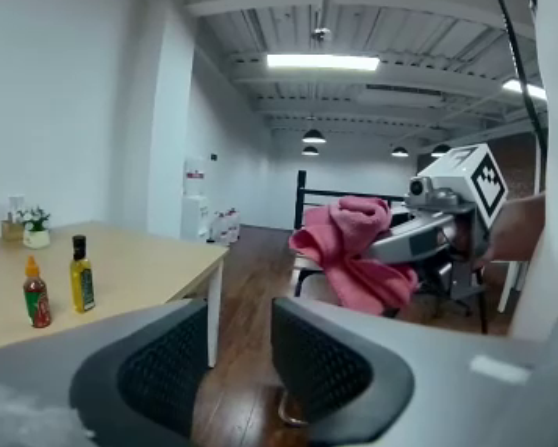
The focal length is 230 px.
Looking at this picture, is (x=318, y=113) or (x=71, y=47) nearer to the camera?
(x=71, y=47)

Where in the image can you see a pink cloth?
(352, 249)

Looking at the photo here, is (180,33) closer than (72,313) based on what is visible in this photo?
No

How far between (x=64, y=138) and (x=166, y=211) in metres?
0.94

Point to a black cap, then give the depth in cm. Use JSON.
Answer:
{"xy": [80, 246], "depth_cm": 44.6}

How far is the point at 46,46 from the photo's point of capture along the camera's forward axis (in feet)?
2.09

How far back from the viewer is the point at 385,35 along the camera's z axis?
2208 mm

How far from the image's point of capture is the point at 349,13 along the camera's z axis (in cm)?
189.3

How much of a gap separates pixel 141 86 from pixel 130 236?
1.13 metres

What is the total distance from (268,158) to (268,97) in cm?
131.8

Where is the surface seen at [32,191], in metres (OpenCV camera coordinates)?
(-1.290, -0.109, 0.829)

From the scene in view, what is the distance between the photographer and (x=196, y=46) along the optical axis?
78.71 inches

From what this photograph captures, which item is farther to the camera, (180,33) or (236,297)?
(236,297)

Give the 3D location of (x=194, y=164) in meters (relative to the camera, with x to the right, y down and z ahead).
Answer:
(-0.892, -0.615, 2.343)

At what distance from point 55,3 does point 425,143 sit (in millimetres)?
6203

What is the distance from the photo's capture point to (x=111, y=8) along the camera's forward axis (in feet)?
3.05

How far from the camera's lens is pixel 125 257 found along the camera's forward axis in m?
0.82

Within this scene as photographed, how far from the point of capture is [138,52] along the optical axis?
1270 millimetres

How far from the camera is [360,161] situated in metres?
4.97
